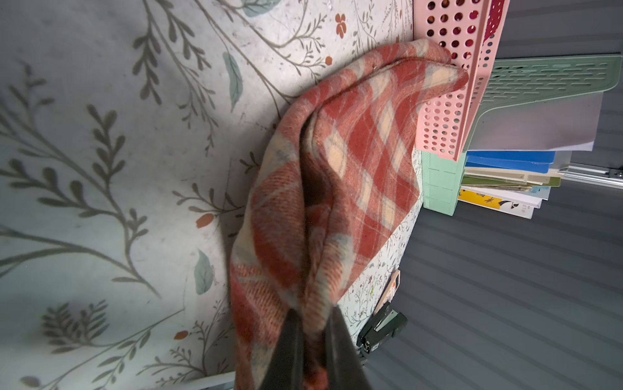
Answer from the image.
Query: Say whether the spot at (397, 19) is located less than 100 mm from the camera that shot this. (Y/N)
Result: N.
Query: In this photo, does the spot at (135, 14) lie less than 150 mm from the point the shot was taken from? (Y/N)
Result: Y.
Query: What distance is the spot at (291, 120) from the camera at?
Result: 138 mm.
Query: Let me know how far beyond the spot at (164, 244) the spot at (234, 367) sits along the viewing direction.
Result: 68 mm.
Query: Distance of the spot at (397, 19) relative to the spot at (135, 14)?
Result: 269 mm.
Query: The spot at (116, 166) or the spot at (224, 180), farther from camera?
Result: The spot at (224, 180).
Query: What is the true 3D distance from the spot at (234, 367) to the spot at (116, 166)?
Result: 172 mm.
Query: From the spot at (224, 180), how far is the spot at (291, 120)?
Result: 54 mm.
